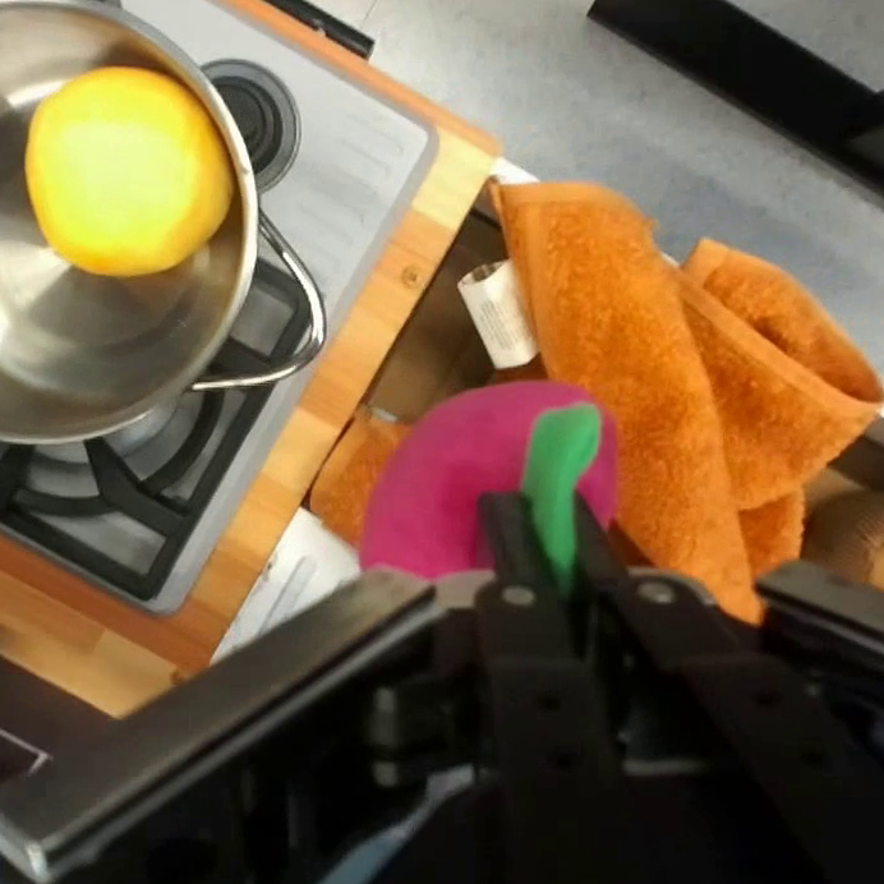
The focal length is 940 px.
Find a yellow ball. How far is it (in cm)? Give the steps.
Position in the image: (129, 174)
Edges: (31, 203), (222, 139)
Size in pixels = sqrt((222 - 31)^2 + (203 - 139)^2) = 201 px
Actual size ≈ 6.0 cm
Distance from the camera = focal length * actual size / size in pixels = 940 * 6.0 / 201 = 28.1 cm
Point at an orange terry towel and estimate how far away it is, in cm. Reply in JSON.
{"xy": [624, 334], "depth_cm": 33.4}
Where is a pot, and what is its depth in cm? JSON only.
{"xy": [38, 353], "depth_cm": 32.5}
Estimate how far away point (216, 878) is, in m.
0.079
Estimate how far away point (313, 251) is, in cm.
34.2
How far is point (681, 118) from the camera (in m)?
0.938
